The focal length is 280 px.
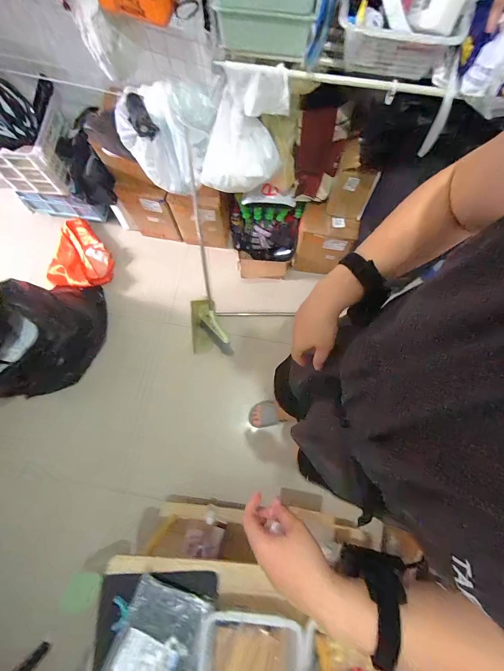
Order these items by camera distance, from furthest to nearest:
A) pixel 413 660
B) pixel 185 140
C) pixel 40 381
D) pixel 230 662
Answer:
pixel 40 381 → pixel 185 140 → pixel 230 662 → pixel 413 660

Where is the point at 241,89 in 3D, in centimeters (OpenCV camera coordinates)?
(-3.1, -70.1, 80.0)

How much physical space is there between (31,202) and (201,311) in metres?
1.216

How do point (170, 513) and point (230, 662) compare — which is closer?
point (230, 662)

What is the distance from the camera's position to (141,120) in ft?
3.089

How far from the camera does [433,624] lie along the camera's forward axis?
26.7cm

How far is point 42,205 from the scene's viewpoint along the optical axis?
1612 mm

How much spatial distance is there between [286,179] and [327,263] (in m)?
0.503

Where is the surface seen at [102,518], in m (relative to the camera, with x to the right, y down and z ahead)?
(-0.731, 0.894, 1.373)

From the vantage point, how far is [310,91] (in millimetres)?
839

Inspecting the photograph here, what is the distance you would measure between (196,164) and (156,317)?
3.050ft

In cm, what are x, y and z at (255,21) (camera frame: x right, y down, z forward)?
(0.8, -74.4, 66.6)

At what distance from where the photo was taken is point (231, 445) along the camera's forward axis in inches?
53.76

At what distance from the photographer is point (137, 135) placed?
0.965 metres

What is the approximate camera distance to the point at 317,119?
94.3 cm

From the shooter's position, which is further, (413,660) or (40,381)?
(40,381)

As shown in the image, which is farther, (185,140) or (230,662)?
(185,140)

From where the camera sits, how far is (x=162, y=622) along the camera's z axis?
2.306 feet

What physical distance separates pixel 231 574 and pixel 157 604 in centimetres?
19.2

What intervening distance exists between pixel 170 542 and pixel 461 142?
160.6cm

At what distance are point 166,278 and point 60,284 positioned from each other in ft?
1.850

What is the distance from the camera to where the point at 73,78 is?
3.859 ft

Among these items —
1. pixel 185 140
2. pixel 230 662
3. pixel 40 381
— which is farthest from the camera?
pixel 40 381
